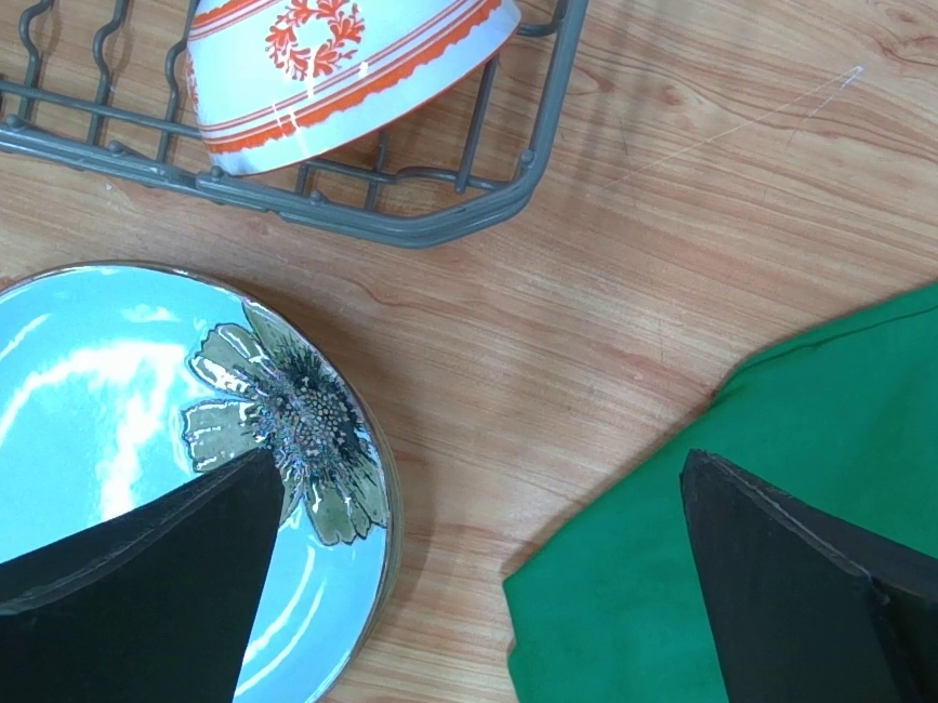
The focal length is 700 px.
After a vertical flip (top swapped with bottom), which half of the image would the part of the blue plate seen at (118, 374) be in, left or right? left
Does the blue plate seen at (118, 374) come before or after the image centre in a right-to-left scan? after
